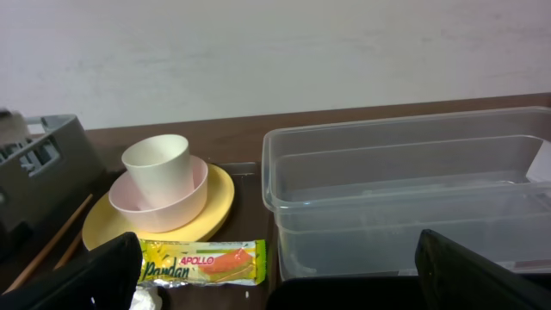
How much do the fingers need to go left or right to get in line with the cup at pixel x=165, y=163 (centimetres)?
Close to 11 cm to the left.
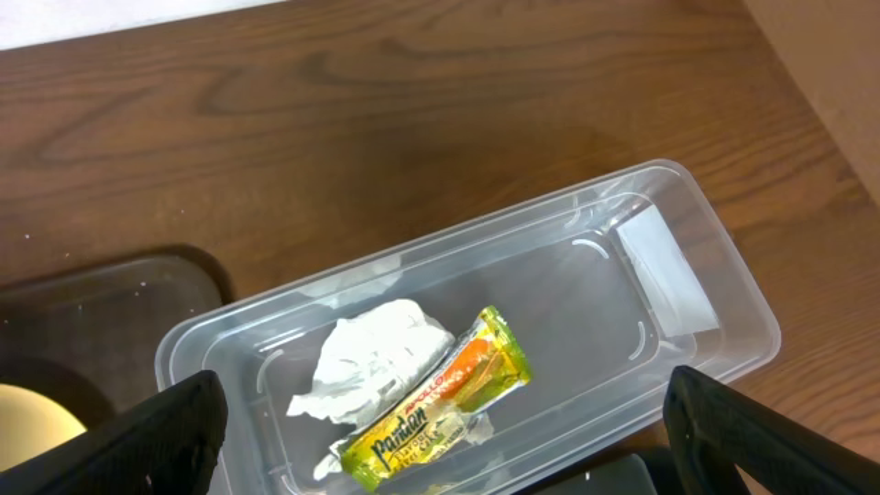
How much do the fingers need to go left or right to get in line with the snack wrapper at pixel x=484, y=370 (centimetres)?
Close to 3 cm to the right.
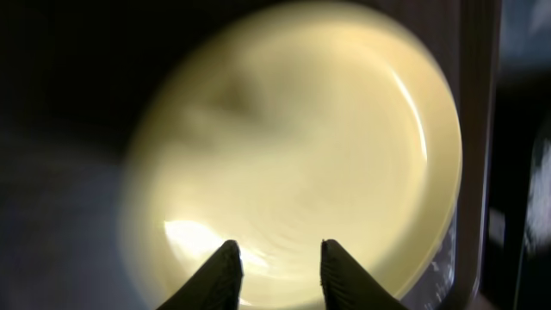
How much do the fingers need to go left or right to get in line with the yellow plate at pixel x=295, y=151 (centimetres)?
Close to 1 cm to the right.
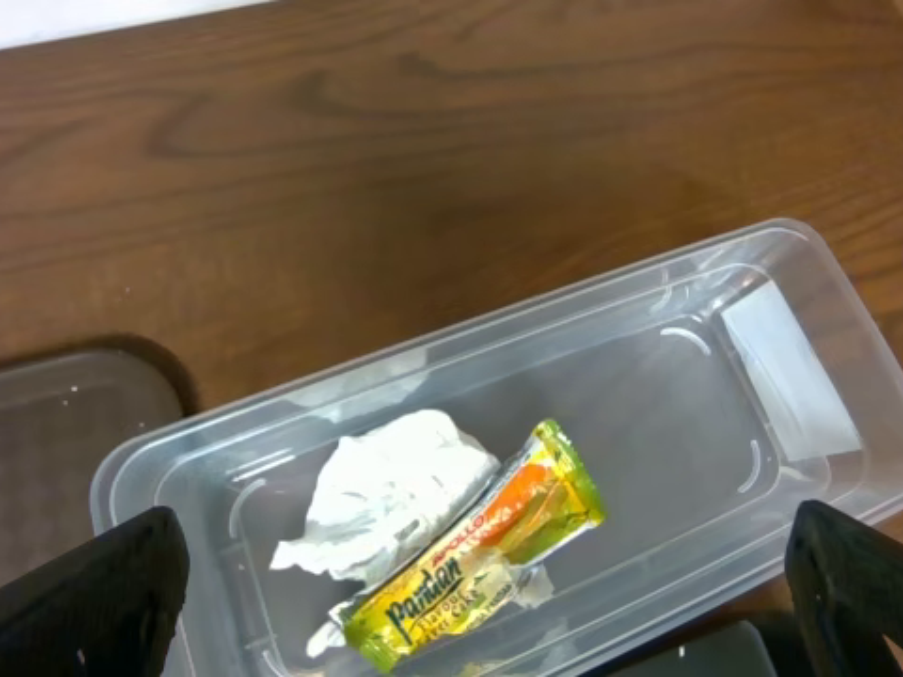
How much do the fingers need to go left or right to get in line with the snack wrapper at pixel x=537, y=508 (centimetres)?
Close to 3 cm to the right.
